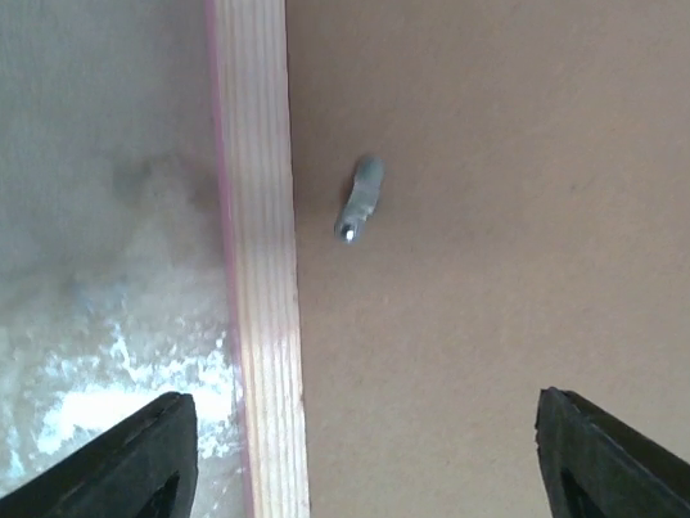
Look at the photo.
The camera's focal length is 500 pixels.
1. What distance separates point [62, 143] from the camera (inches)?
4.6 in
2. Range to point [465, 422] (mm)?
167 mm
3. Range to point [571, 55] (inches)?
5.8 in
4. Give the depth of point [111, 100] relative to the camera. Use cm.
11.8 cm
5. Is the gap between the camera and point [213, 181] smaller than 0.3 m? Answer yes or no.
yes
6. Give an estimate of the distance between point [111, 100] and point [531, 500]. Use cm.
19.2 cm
